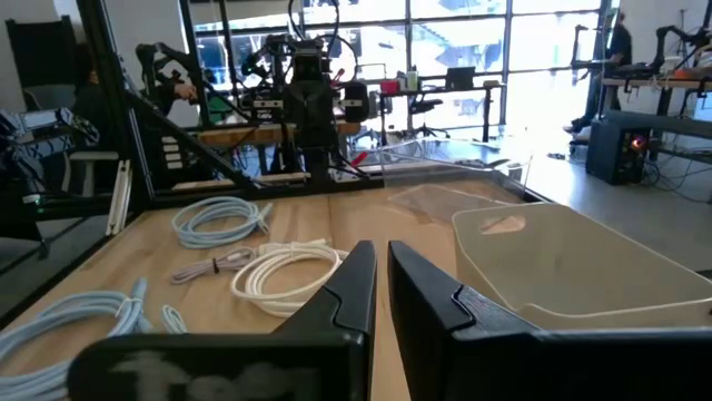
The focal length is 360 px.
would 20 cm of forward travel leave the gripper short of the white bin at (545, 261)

yes

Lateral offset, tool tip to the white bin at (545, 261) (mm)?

216 mm right

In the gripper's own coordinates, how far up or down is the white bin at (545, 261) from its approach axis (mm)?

163 mm down

